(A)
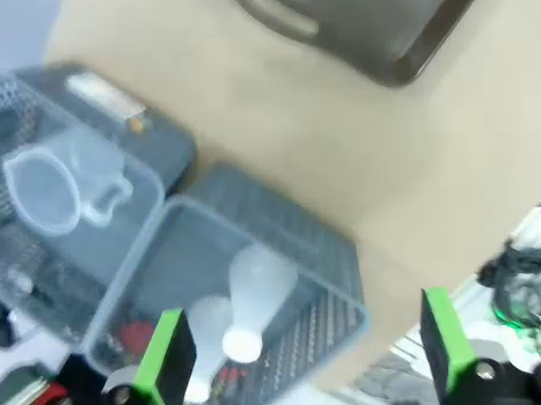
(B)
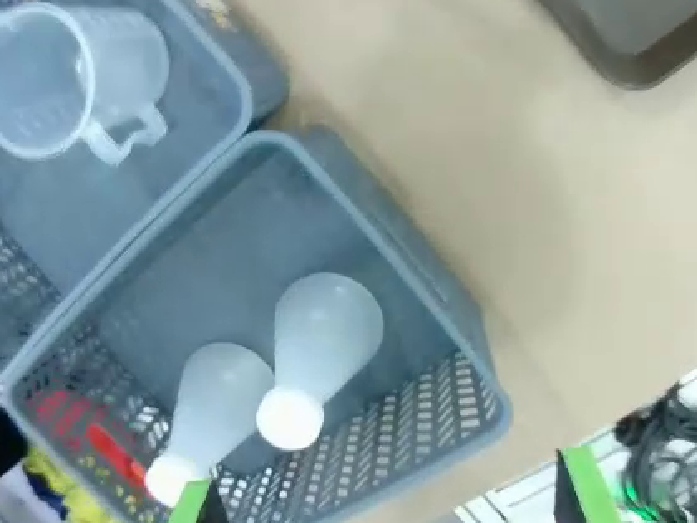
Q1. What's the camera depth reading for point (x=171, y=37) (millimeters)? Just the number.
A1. 405

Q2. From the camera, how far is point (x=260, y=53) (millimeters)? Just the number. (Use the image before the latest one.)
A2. 411

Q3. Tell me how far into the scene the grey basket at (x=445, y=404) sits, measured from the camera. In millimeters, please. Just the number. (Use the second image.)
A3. 402

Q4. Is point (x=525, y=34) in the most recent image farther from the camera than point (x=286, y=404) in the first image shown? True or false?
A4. False

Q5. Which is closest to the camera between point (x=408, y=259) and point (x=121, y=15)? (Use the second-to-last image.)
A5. point (x=121, y=15)

